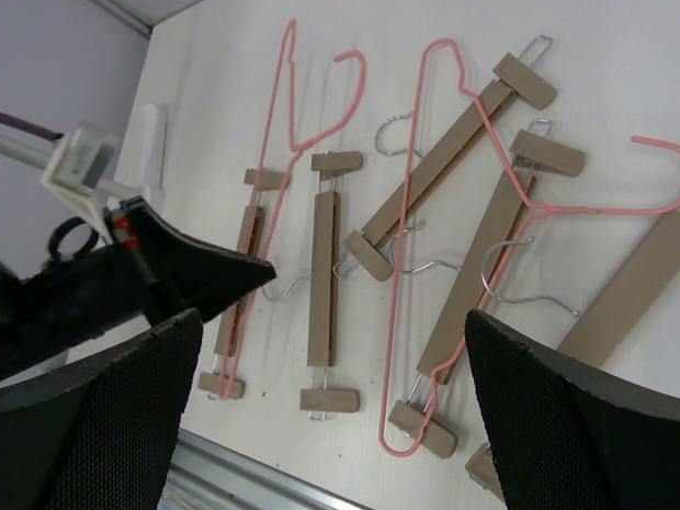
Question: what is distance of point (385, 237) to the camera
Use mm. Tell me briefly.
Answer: Maybe 421 mm.

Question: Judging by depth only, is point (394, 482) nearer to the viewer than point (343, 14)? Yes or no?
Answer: Yes.

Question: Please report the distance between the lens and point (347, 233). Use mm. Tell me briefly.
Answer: 461 mm, roughly.

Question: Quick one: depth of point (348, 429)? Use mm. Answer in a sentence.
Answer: It's about 405 mm away.

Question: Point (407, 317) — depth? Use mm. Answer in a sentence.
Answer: The camera is 398 mm from point (407, 317).

